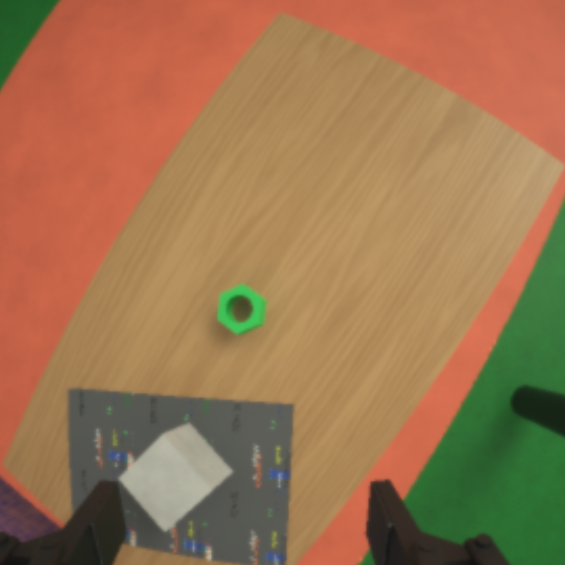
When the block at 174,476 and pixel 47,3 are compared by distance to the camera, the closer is the block at 174,476.
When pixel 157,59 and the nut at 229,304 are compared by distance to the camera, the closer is the nut at 229,304.
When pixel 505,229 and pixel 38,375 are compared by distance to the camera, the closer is pixel 505,229.
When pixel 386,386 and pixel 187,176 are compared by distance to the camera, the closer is pixel 386,386.
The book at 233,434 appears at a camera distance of 41.0cm.
